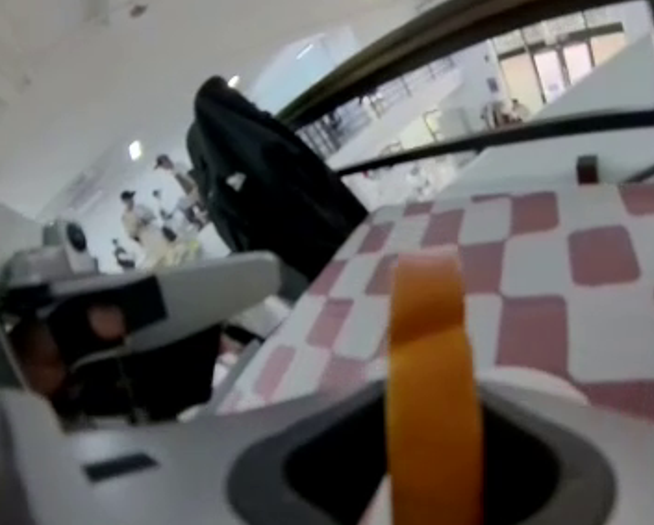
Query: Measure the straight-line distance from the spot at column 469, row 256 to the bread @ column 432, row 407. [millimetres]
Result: 279 millimeters
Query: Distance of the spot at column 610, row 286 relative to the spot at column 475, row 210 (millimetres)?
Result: 226 millimeters
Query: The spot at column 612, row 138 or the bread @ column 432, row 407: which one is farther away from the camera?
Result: the spot at column 612, row 138
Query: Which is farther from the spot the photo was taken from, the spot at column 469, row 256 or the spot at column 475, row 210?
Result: the spot at column 475, row 210
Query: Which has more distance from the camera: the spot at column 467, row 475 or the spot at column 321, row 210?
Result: the spot at column 321, row 210
